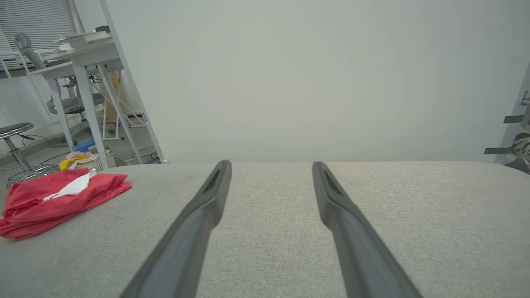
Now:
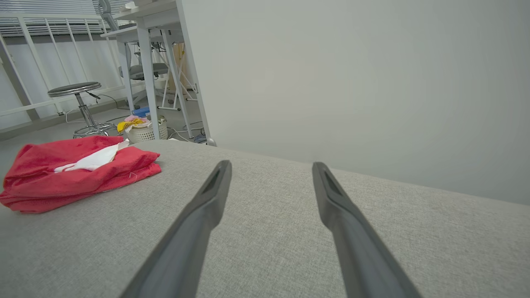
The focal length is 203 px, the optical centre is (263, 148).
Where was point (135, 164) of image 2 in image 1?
[110, 185]
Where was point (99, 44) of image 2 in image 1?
[20, 80]
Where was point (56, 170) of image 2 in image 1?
[44, 199]
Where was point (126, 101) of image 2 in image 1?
[62, 138]
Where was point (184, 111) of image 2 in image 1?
[131, 138]
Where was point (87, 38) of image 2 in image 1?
[4, 75]
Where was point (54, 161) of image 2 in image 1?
[39, 193]
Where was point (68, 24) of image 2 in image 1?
out of view
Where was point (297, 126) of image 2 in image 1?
[236, 136]
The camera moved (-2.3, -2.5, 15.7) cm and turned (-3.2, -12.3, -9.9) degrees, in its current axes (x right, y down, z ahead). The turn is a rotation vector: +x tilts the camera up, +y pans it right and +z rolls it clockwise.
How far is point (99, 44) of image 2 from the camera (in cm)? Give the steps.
Same point in image 1: (20, 80)
Lens distortion: too large to triangulate
Depth ≈ 249.2 cm
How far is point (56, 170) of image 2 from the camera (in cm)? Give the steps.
Same point in image 1: (44, 199)
Lens distortion: too large to triangulate
Depth ≈ 29.8 cm
